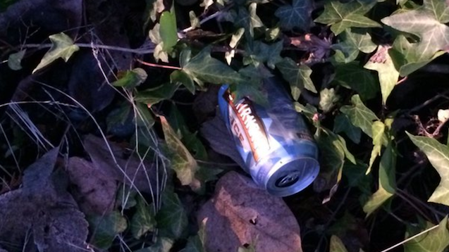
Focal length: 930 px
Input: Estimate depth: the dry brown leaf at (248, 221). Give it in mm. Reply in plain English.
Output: That's 890 mm.
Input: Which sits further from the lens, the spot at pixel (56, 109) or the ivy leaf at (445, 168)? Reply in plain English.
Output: The spot at pixel (56, 109) is further.
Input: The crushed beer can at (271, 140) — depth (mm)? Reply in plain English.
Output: Close to 838 mm.
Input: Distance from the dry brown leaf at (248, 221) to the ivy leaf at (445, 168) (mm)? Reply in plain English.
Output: Roughly 199 mm in a straight line.
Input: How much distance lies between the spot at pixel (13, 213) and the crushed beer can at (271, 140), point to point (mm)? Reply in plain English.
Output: They're about 264 mm apart.
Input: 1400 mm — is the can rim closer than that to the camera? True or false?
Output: True
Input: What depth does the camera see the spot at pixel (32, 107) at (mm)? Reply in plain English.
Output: It's roughly 922 mm from the lens.
